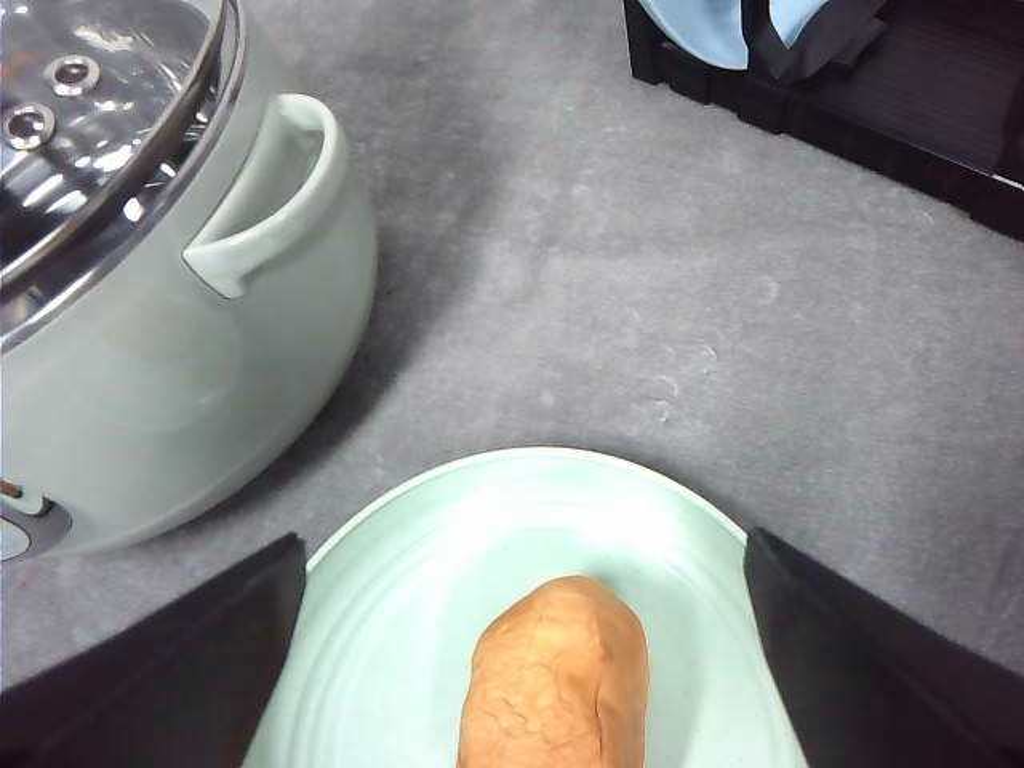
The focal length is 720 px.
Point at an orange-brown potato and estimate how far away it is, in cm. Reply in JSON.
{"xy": [556, 700], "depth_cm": 19.8}
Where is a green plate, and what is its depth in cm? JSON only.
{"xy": [442, 552], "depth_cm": 27.9}
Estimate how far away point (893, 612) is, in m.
0.096
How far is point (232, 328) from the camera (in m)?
0.250
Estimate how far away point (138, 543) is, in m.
0.295
